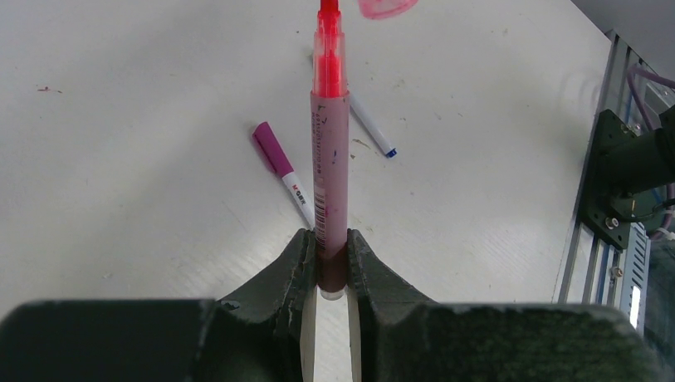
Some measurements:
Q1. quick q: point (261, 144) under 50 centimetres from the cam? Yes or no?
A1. yes

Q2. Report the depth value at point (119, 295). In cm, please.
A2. 19.4 centimetres

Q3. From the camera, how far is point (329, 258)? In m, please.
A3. 0.120 metres

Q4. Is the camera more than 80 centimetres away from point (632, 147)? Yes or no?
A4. no

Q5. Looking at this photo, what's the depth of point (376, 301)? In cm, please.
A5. 7.6 centimetres

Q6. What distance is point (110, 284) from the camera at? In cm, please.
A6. 19.4 centimetres

